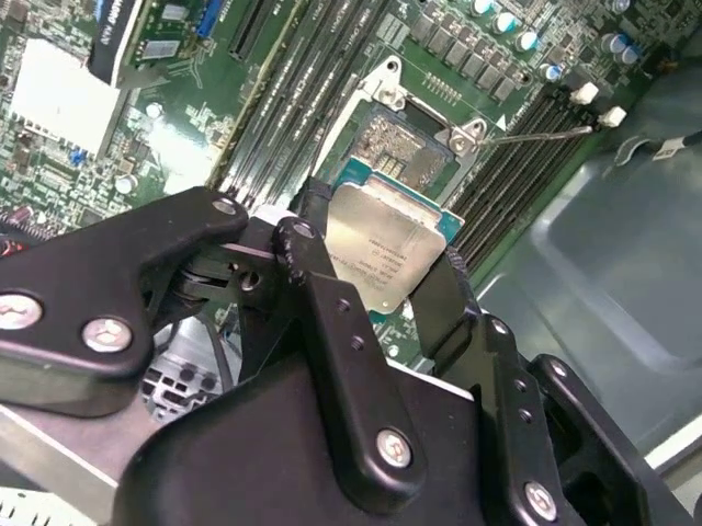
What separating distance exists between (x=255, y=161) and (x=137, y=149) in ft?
0.210

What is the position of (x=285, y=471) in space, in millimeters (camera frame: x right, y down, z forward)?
(-9, 30, 60)

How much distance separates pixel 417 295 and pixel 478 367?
0.173 feet

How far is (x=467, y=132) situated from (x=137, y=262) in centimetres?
19.8

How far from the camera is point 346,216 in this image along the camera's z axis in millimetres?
143

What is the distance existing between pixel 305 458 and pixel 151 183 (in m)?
0.220

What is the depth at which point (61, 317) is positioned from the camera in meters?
0.061

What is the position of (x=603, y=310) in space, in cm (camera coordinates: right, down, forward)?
(11.0, 2.2, 18.7)

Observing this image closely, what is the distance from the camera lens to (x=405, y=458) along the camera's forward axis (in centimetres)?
6.3

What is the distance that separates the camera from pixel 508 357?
0.357 ft

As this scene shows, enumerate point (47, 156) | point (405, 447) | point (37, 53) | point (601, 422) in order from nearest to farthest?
point (405, 447)
point (601, 422)
point (37, 53)
point (47, 156)

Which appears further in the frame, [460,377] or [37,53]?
[37,53]

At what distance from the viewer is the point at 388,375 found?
3.04 inches

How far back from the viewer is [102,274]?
71 mm

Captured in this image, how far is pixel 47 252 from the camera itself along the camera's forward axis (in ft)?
0.227

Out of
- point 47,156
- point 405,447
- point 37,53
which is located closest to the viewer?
point 405,447

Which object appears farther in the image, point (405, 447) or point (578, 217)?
point (578, 217)

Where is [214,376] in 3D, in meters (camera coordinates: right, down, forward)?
(-0.101, 0.087, 0.323)

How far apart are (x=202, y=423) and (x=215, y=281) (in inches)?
1.98

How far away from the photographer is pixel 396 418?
0.226 feet

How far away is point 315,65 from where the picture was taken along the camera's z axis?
216 millimetres

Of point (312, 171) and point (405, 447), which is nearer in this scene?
point (405, 447)

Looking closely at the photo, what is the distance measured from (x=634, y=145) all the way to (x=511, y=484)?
0.210 meters
